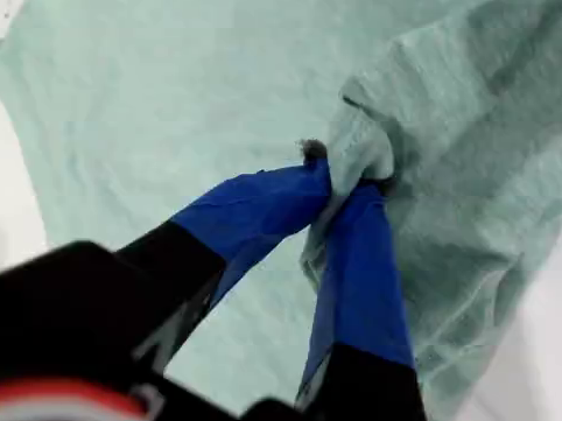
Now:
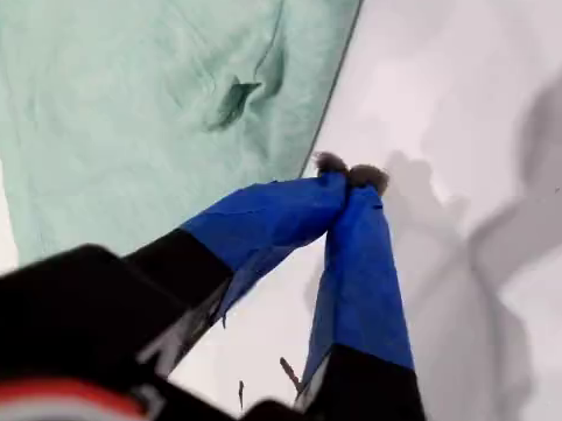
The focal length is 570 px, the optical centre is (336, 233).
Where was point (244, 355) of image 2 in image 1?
out of view
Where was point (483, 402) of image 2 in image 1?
out of view
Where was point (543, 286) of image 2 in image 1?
out of view
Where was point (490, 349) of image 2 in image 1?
out of view
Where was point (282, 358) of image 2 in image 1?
out of view
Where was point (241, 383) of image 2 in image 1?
out of view
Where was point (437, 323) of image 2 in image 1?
out of view
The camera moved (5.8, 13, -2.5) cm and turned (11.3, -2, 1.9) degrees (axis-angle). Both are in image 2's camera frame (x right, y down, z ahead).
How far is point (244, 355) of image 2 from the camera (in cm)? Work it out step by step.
Match in image 1: out of view, so can't triangulate
Depth by eye ~ 22.9 cm
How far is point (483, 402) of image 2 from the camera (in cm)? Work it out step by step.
Match in image 1: out of view, so can't triangulate
Depth by eye ~ 16.6 cm
